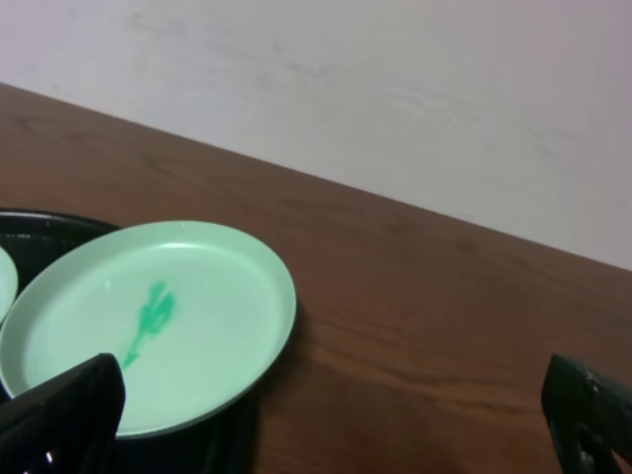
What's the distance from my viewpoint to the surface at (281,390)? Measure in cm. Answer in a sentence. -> In this image, the depth of the surface at (281,390) is roughly 29.6 cm.
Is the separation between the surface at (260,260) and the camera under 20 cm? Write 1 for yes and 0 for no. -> 0
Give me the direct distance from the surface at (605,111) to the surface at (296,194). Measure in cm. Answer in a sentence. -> Measured point to point, the surface at (605,111) and the surface at (296,194) are 38.3 cm apart.
